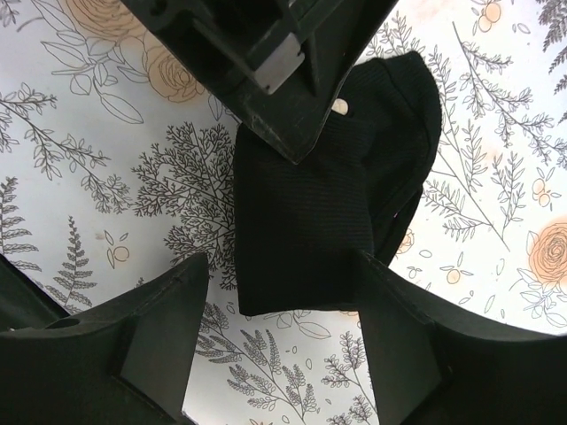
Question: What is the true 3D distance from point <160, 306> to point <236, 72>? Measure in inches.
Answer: 2.5

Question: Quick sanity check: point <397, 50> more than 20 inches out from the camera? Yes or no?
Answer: No.

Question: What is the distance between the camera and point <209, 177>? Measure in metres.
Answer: 0.170

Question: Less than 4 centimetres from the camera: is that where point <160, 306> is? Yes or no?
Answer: No.

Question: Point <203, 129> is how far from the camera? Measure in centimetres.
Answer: 16.6

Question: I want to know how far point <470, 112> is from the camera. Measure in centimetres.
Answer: 19.4

